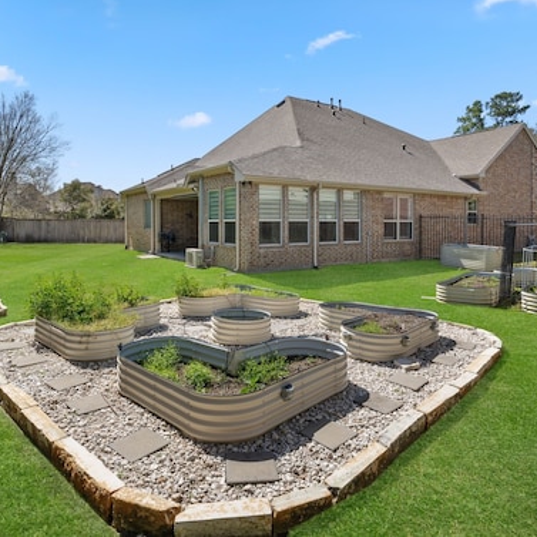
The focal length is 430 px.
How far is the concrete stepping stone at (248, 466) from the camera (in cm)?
267.8
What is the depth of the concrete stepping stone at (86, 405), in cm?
356.8
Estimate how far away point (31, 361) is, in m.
4.613
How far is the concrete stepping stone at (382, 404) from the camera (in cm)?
368.8
